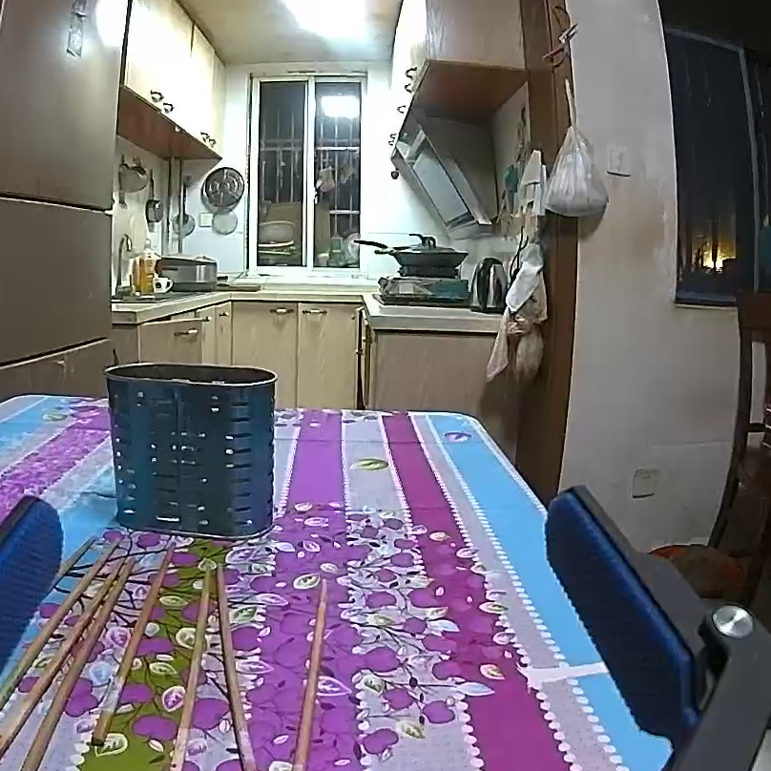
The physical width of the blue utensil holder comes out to 0.141 metres.
